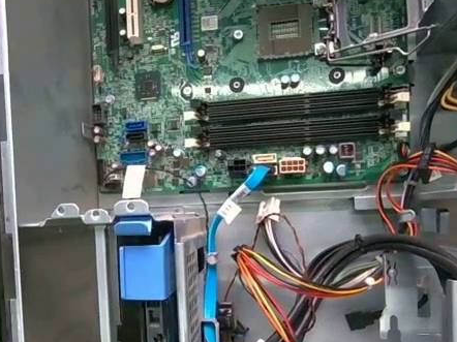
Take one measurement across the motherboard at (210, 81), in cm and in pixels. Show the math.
Physical span ≈ 24.3 cm
Endpoints: (93, 81), (408, 81)
Span in the image = 408 - 93 = 315 px
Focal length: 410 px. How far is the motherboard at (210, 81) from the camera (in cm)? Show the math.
Distance from the camera = focal length × physical span / span in the image = 410 × 24.3 / 315 = 31.6 cm
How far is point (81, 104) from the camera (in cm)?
32.6
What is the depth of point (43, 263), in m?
0.264
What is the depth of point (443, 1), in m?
0.253
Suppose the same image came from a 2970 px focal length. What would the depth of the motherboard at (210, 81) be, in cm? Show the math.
Distance from the camera = focal length × physical span / span in the image = 2970 × 24.3 / 315 = 229.1 cm
